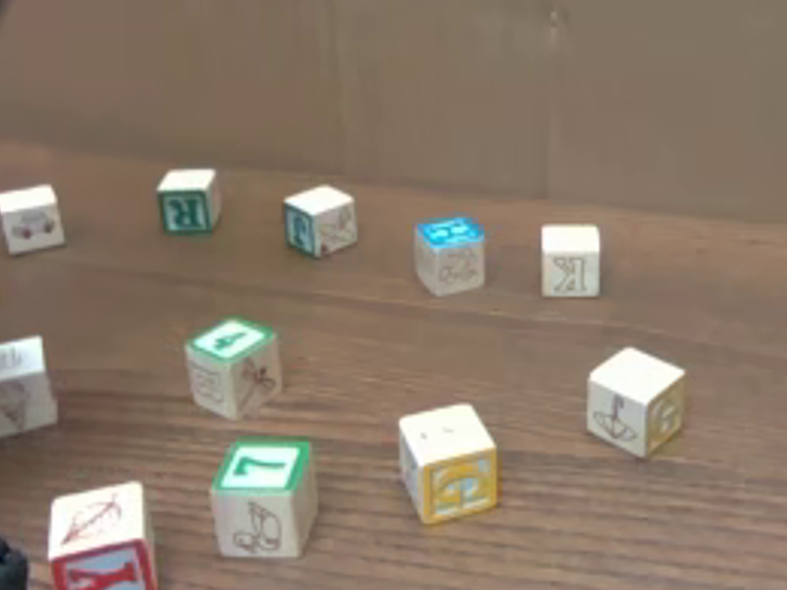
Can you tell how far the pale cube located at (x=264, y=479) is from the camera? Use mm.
346 mm.
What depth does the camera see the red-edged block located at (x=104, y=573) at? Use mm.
321 mm.
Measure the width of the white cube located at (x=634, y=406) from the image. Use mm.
42 mm.
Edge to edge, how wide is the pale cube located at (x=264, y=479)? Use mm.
36 mm.
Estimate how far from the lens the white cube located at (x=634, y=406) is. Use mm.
396 mm.
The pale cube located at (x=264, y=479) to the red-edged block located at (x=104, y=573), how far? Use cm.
5.8 cm.
